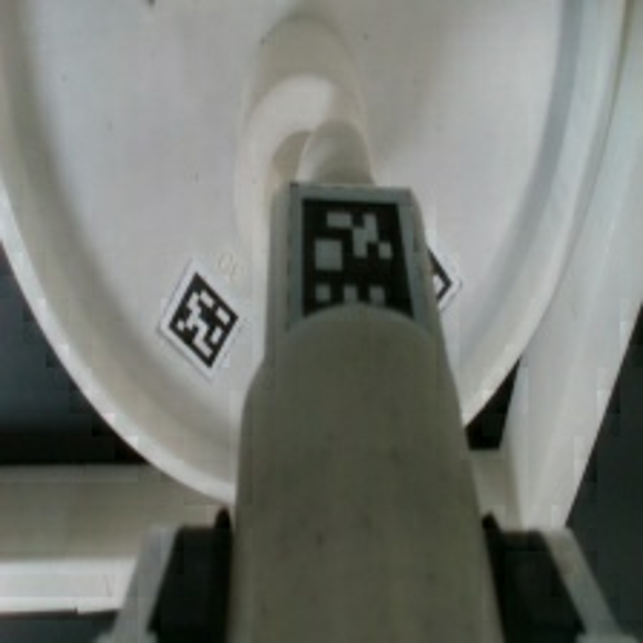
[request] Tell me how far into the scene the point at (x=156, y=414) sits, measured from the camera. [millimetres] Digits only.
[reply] 188
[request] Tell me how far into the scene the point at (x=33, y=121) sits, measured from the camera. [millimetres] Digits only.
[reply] 145
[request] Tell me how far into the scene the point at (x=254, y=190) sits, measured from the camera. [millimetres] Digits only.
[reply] 141
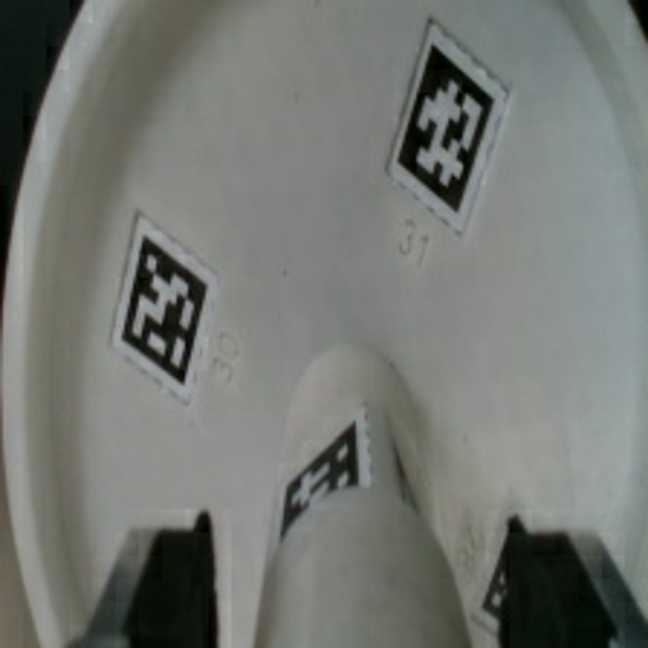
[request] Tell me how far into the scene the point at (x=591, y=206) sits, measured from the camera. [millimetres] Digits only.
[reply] 132
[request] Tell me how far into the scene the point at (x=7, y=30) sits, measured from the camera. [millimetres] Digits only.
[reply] 129
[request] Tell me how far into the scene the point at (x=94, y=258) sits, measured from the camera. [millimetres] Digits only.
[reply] 134
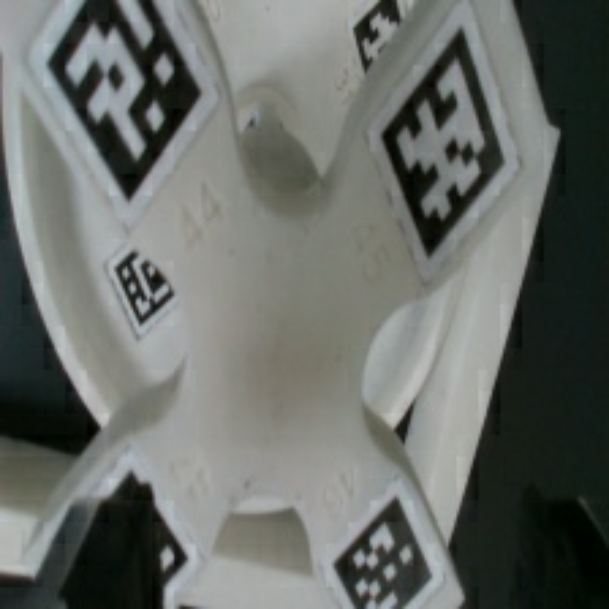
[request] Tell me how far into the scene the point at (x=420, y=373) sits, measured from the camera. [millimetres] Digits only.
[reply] 222
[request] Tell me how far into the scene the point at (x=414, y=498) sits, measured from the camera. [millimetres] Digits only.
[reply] 112
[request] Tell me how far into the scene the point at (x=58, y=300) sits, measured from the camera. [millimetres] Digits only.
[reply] 187
